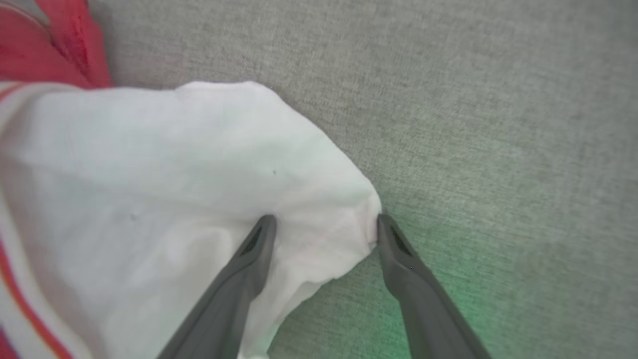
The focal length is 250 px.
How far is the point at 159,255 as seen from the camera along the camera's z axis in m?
0.10

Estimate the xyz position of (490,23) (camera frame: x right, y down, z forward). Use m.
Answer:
(0.068, -0.070, 0.095)

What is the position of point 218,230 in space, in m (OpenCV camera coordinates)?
(-0.041, 0.013, 0.101)

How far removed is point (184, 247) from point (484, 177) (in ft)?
0.40

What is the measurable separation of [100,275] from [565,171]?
19.3 cm

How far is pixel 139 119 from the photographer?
0.317 feet

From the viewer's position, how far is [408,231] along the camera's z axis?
0.309 feet

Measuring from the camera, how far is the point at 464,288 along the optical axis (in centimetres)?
9.2

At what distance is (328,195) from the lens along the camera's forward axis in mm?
95

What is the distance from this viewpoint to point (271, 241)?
94 millimetres

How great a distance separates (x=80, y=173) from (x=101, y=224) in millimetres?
23

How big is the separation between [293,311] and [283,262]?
0.02 metres

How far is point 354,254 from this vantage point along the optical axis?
0.315 feet

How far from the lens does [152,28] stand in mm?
109

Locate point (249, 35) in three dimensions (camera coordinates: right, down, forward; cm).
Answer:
(-3.0, -6.9, 10.3)

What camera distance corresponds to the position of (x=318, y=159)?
9.5cm

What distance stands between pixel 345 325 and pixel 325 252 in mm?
30
